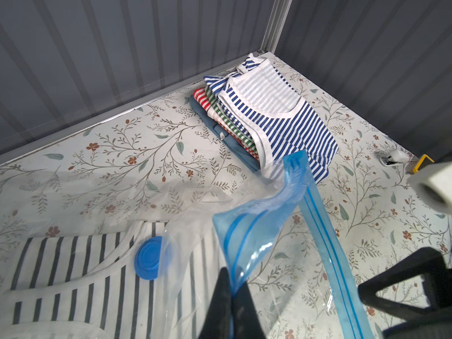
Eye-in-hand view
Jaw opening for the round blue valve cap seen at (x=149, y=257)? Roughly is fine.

3 cm wide.

